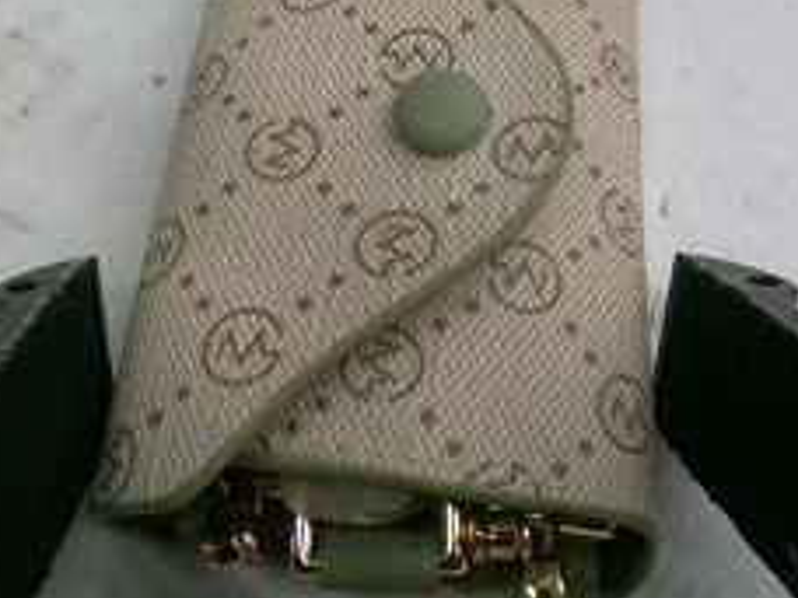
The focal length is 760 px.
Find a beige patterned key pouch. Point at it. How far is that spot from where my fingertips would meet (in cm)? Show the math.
Where the fingertips would meet: pixel (381, 389), depth ~ 11.2 cm
Beige patterned key pouch: pixel (386, 358), depth ~ 7.6 cm
Ahead = object depth - fingertip depth = 7.6 - 11.2 = -3.6 cm
Right of the fingertips ~ -0.2 cm
Down from the fingertips ~ -0.5 cm
Total distance = sqrt(ahead**2 + right**2 + down**2) = sqrt((-3.6)**2 + (-0.2)**2 + (-0.5)**2) = 3.6 cm
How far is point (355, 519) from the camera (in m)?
0.08
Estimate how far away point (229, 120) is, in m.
0.09
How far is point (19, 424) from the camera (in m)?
0.07
